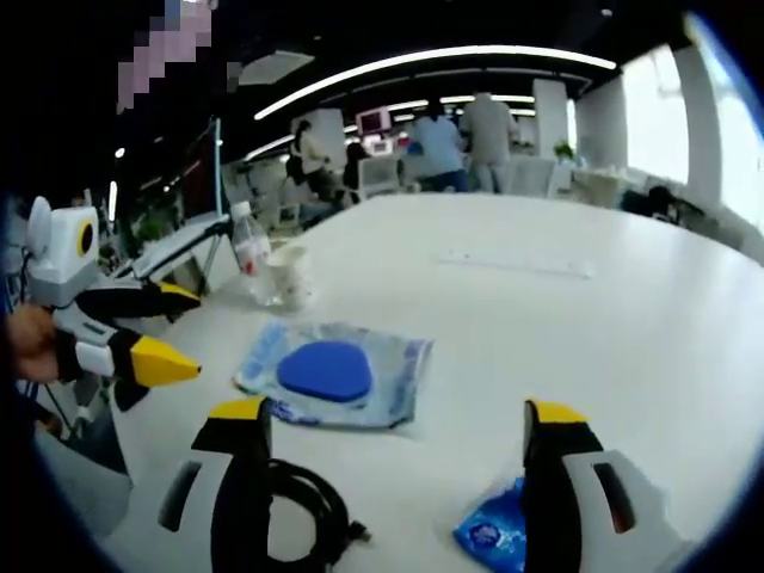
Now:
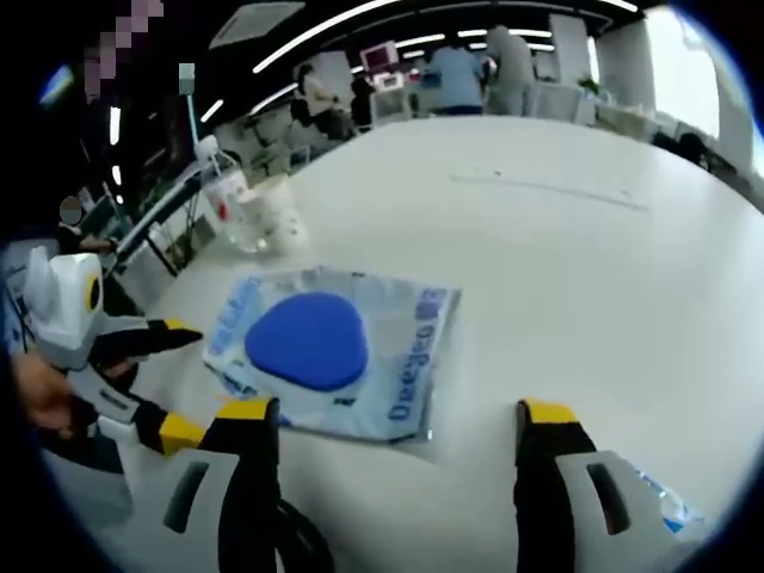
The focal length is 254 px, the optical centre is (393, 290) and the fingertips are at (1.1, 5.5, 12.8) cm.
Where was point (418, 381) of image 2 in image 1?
[406, 391]
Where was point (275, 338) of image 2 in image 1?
[302, 369]
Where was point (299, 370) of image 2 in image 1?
[322, 389]
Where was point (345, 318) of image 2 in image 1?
[356, 357]
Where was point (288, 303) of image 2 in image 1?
[311, 346]
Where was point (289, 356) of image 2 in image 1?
[316, 380]
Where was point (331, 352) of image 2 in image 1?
[346, 377]
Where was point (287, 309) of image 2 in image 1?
[310, 350]
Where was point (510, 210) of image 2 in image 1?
[473, 286]
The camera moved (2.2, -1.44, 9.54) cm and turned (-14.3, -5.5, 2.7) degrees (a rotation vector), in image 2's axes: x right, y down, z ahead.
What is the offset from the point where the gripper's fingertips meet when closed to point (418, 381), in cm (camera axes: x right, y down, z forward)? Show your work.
In image 1: (406, 391)
Lens distortion: small
With the camera's turn undone = (406, 391) rotated by (14.3, 5.5, -2.7) degrees = (432, 322)
Disparity in y = 322 − 381 = -59 px
Pixels from centre = 322 − 290 = 32 px
Depth = (focal length × move down − pixels from centre × move ahead) / disparity = (254 × (-1.44) − 32 × 9.54) / (-59) = (-365.76 − 305.28) / (-59) = -671.04 / (-59) = 11.4 cm
Right of the camera ≈ 1.2 cm
Down from the camera ≈ 4.3 cm
Offset = (right, down, depth) − fingertips = (1.2, 4.3, 11.4) − (1.1, 5.5, 12.8) = (0.1, -1.2, -1.4) cm
Between the fingers? maybe
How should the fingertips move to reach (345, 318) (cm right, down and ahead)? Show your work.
In image 1: (356, 357)
Lens distortion: small
With the camera's turn undone = (356, 357) rotated by (14.3, 5.5, -2.7) degrees = (383, 293)
Disparity in x = 383 − 345 = 38 px
Pixels from centre = 383 − 393 = -10 px
Depth = (focal length × move right − pixels from centre × move ahead) / disparity = (254 × 2.2 − (-10) × 9.54) / 38 = (558.8 − (-95.4)) / 38 = 654.2 / 38 = 17.2 cm
Right of the camera = (x − centre x) × depth / focal length = (345 − 393) × 17.2 / 254 = -3.3 cm
Down from the camera = (y − centre y) × depth / focal length = (318 − 290) × 17.2 / 254 = 1.9 cm
Offset = (right, down, depth) − fingertips = (-3.3, 1.9, 17.2) − (1.1, 5.5, 12.8) = (-4.4, -3.6, 4.4) cm
Between the fingers? no
